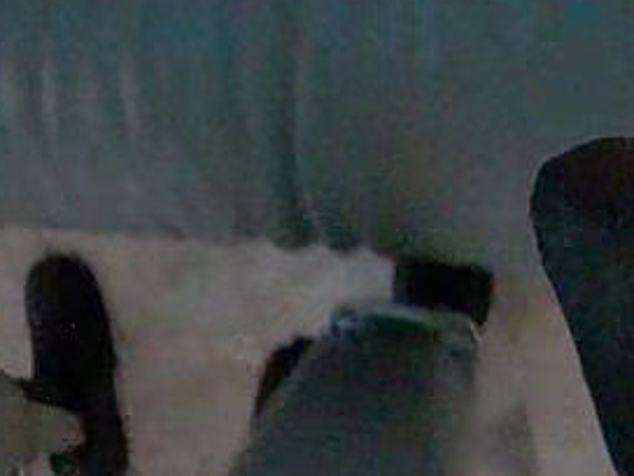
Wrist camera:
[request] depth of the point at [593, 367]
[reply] 10.1 cm
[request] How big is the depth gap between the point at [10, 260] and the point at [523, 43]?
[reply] 53.3 cm
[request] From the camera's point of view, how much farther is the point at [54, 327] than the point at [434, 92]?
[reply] 49.6 cm
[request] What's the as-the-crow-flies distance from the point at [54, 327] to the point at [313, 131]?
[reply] 53.5 cm
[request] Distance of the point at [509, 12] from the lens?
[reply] 25.6 cm
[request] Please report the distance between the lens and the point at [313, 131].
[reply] 28.9 cm
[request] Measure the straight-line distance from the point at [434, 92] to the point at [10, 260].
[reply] 60.1 cm
